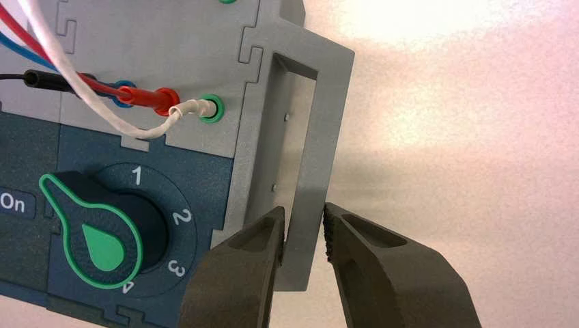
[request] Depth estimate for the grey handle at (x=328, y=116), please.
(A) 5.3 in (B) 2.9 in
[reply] A
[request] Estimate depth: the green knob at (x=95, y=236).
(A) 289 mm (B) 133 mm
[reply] B
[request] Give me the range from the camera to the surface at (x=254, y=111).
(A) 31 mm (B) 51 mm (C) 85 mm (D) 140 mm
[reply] D
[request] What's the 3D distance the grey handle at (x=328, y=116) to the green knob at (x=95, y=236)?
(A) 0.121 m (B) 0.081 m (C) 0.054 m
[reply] A
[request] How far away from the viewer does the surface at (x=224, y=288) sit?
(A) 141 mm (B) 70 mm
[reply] B
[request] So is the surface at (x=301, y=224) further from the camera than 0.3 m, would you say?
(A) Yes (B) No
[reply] B
